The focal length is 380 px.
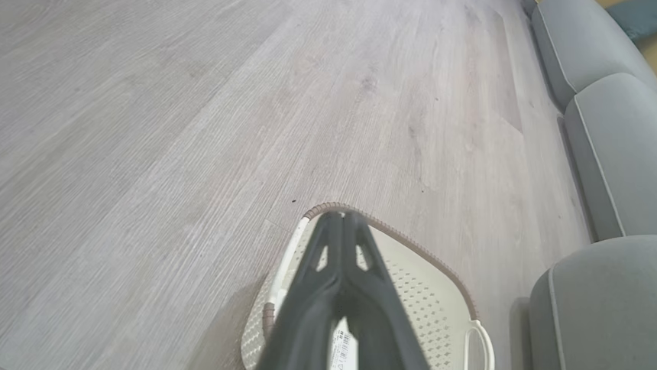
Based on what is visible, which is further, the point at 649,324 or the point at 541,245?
the point at 541,245

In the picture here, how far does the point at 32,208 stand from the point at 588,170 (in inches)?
66.16

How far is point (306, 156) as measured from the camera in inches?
29.92

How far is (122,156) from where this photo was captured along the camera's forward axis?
57.2 centimetres

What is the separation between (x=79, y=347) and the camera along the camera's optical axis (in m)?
0.427

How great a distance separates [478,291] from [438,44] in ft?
3.395

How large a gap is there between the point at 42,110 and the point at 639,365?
967 mm

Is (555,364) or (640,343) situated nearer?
(640,343)

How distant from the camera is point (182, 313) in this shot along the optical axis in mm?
498

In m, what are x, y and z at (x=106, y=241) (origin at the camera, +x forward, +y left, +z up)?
(0.499, 0.288, -0.074)

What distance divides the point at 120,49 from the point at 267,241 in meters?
0.430

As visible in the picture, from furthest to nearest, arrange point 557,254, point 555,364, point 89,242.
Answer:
1. point 557,254
2. point 555,364
3. point 89,242

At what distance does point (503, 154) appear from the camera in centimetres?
123.5

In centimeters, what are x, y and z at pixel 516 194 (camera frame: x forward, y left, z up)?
(113.2, -58.7, -3.0)

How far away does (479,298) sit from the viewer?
0.794 m

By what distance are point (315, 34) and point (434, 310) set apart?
2.550ft

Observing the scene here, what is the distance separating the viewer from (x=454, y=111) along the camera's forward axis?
1.214 metres

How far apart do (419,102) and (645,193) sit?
80.2 centimetres

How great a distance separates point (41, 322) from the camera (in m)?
0.423

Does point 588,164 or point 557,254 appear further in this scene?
point 588,164

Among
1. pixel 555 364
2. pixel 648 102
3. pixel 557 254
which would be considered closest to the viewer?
pixel 555 364

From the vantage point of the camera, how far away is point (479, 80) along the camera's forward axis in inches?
58.28

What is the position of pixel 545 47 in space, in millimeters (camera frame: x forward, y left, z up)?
(2176, -1327, 844)
